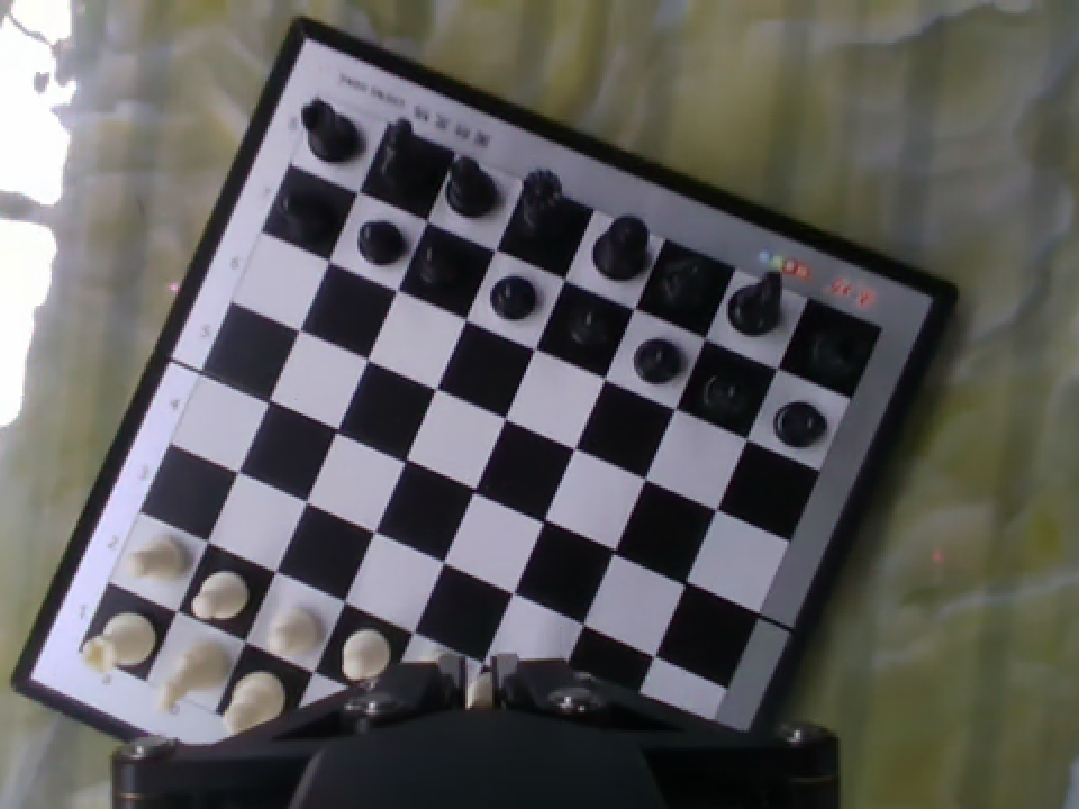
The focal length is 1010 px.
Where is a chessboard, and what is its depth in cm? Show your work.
Pixel: (531, 380)
Opposite edges: (156, 351), (813, 627)
Apparent size = √((813 − 156)² + (627 − 351)²) = 713 px
Physical size ≈ 20.8 cm
Distance = focal length × physical size ÷ apparent size = 1010 × 20.8 ÷ 713 = 29.5 cm
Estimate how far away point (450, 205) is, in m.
0.29
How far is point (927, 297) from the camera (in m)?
0.29
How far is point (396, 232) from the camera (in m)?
0.29
